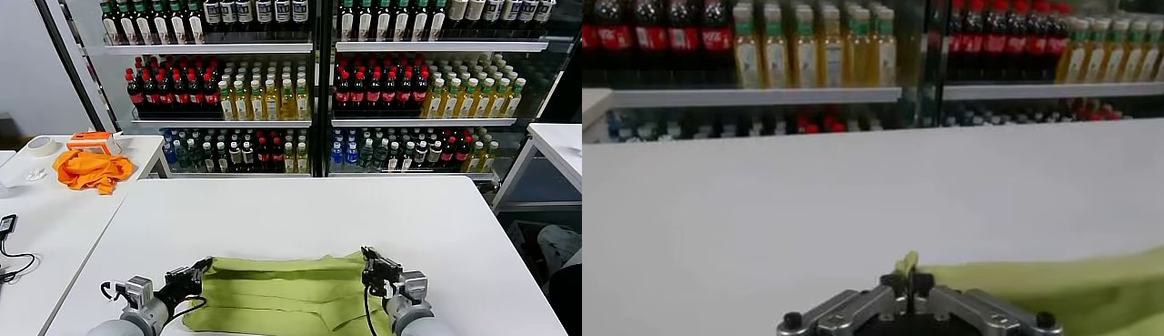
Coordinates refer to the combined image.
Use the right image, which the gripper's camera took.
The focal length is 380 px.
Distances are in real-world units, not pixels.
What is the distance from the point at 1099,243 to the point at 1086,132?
334mm

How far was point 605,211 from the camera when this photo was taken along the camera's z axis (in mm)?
359

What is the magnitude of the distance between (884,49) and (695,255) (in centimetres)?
84.7

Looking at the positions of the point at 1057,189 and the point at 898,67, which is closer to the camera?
the point at 1057,189

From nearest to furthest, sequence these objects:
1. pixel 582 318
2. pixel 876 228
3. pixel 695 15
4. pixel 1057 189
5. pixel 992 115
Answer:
pixel 582 318
pixel 876 228
pixel 1057 189
pixel 695 15
pixel 992 115

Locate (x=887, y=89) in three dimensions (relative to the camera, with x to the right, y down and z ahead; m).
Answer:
(0.040, -0.218, 1.065)

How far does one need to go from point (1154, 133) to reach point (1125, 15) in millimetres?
965

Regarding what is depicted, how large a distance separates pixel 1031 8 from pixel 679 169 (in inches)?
43.09

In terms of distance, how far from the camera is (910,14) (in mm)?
979

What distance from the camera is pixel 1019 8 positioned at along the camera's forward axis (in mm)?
1103

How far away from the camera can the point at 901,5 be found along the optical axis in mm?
1032

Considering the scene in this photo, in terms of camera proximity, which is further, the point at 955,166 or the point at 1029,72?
the point at 1029,72

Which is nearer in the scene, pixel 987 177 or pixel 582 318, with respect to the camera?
pixel 582 318

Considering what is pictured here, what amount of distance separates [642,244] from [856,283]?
183 mm

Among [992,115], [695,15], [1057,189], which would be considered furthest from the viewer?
[992,115]

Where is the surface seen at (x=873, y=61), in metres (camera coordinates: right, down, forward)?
(0.001, -0.291, 1.054)

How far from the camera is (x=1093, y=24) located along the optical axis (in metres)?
1.169

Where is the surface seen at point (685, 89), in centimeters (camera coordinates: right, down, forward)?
(-46.0, -19.4, 95.5)

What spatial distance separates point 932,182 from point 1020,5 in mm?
894

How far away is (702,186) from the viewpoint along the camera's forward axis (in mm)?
410

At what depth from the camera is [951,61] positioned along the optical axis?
110.8 cm

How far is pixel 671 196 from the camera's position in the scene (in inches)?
15.37

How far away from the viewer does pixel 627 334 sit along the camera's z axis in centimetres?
23.8
